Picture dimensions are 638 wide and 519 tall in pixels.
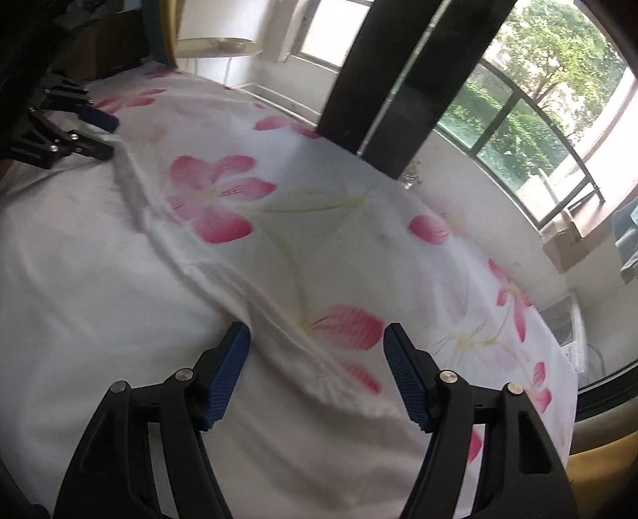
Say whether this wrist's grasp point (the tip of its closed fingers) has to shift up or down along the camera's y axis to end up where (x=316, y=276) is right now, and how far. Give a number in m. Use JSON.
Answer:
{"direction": "up", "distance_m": 0.029}

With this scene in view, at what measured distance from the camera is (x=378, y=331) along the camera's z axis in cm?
16.2

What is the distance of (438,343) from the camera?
170 millimetres

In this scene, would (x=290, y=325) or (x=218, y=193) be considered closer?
(x=290, y=325)

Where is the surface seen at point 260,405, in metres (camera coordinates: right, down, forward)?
(-0.031, 0.077, 0.116)

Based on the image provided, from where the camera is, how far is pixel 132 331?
0.368 ft

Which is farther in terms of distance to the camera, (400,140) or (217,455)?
(400,140)

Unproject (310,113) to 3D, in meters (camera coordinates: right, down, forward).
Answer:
(-0.051, -1.122, 1.574)

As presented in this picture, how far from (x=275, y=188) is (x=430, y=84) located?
21.0cm

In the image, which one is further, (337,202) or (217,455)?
(337,202)

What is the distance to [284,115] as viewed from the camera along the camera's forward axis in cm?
28.4

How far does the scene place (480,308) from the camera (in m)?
0.204

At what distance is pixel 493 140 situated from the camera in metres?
1.143

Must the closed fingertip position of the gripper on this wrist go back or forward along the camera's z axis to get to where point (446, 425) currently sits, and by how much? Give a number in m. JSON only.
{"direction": "back", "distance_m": 0.077}

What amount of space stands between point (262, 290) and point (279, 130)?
0.206 metres

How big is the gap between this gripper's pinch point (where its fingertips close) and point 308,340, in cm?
2.0

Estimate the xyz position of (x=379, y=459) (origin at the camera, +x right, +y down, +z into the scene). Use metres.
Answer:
(0.038, 0.120, 0.113)

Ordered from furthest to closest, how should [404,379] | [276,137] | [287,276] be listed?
[276,137] > [287,276] > [404,379]

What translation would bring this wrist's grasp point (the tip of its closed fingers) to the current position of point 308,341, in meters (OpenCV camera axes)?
(-0.007, 0.010, 0.016)

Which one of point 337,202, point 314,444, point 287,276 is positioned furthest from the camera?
point 337,202

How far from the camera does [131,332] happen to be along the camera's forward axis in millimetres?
111

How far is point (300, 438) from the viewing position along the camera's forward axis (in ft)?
0.367

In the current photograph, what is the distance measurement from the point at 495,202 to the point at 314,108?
1.444 meters

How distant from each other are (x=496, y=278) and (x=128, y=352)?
0.350m

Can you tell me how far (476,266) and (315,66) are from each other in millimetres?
1764

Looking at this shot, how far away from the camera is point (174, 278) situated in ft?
0.455

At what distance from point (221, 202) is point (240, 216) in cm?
2.2
